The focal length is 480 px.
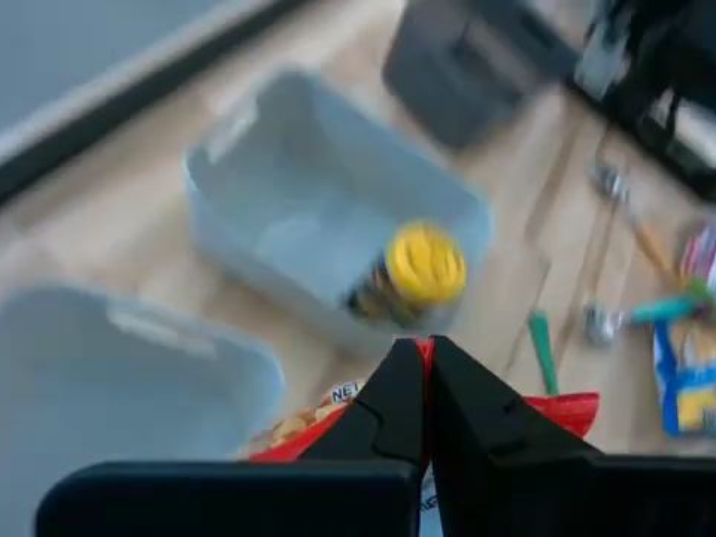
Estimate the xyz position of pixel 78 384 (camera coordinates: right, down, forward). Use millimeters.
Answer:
(-162, 67, 282)

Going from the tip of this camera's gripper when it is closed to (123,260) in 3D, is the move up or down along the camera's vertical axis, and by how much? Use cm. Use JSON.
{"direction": "up", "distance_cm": 2.6}

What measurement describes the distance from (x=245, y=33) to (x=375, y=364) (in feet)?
1.052

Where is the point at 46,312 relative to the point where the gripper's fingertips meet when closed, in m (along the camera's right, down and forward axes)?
(-0.174, 0.003, 0.143)

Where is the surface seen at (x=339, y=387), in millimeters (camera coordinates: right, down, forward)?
(-13, 85, 347)

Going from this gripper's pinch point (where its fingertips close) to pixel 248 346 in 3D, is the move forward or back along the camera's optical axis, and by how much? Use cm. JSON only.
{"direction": "forward", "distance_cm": 14.0}

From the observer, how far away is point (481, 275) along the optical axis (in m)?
0.443

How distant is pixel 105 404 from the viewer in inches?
11.14

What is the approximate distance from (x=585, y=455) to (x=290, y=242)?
1.157 feet

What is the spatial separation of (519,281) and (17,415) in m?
0.398

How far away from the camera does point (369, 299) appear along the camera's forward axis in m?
0.311

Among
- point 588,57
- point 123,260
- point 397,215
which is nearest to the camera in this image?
point 123,260

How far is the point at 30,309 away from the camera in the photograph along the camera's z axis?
0.247 m

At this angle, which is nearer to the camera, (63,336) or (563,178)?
(63,336)

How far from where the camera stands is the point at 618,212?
56.8 cm

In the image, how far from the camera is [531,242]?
1.600ft

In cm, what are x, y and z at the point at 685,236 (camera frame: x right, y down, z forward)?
(41.9, -4.1, 60.0)

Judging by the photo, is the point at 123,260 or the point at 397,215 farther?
the point at 397,215

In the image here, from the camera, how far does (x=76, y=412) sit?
0.278m

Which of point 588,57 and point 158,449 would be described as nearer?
point 158,449

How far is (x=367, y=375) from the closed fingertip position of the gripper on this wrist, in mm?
258

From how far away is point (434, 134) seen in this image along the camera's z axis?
499 mm

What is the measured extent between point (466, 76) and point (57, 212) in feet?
1.157

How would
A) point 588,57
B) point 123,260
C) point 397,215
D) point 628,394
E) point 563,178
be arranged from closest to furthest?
point 123,260 < point 397,215 < point 628,394 < point 563,178 < point 588,57

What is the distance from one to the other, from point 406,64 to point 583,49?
14.09 inches

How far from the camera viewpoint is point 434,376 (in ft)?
0.284

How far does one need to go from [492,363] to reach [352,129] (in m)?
0.224
